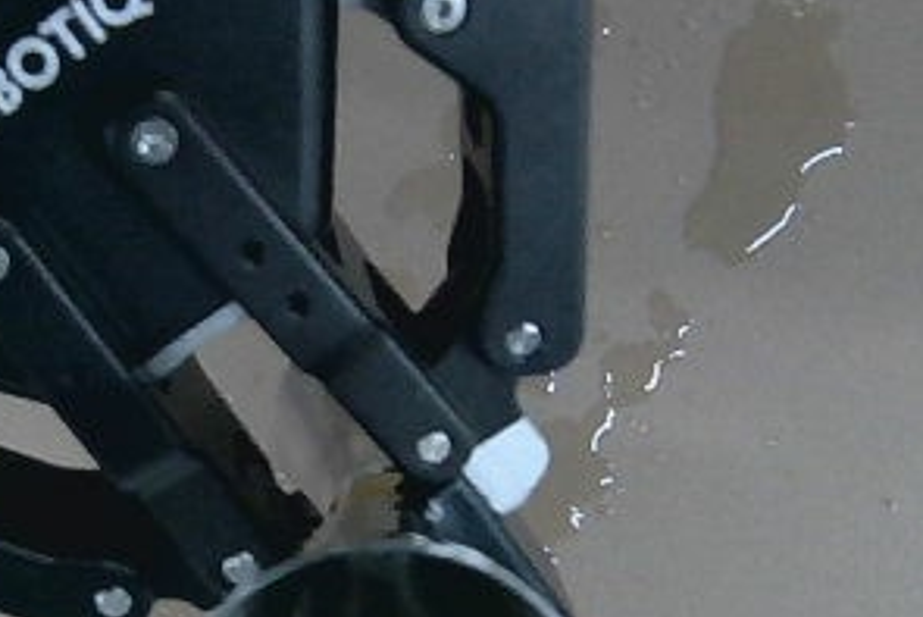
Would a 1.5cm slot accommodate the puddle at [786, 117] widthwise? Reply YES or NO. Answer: NO.
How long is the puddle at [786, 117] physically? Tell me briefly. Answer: Maybe 6.1cm.
